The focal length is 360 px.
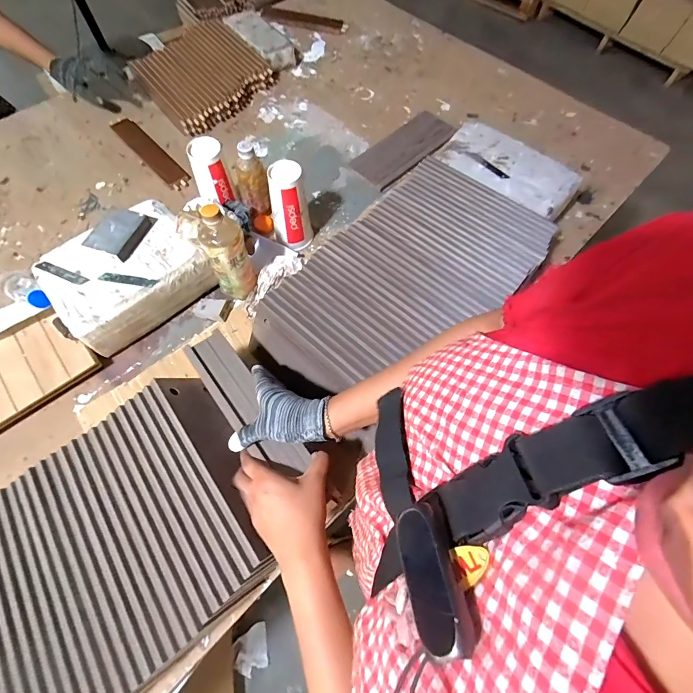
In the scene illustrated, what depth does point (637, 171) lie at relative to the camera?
87.9 cm

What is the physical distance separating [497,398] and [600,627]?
112 mm

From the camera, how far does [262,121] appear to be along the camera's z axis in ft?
3.16

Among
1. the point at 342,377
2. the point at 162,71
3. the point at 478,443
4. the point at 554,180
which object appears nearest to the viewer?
the point at 478,443

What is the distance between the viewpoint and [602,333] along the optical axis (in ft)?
0.65

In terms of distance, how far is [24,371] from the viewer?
0.62 m

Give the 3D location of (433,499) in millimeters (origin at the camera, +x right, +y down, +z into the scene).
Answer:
(54, 95, 227)

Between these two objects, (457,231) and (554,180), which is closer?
(457,231)

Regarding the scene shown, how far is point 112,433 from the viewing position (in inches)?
19.75

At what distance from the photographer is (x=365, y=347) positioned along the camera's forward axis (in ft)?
1.82

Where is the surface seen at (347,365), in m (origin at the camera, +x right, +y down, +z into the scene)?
(0.002, 0.027, 0.541)

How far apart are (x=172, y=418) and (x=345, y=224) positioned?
0.56 meters

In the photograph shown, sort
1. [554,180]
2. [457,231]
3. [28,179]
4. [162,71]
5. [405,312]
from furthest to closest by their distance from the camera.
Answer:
[162,71] → [28,179] → [554,180] → [457,231] → [405,312]

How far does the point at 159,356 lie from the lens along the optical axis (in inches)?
26.25

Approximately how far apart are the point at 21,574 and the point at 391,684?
0.49m

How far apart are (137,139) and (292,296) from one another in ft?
2.28

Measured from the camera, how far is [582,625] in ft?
0.46

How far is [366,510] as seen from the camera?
0.973 feet

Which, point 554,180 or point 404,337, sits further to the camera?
point 554,180

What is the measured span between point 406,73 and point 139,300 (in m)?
1.04

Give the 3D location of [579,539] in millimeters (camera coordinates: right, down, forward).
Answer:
(97, 80, 154)

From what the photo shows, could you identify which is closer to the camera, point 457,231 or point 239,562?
point 239,562

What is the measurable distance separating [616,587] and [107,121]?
1.25 m
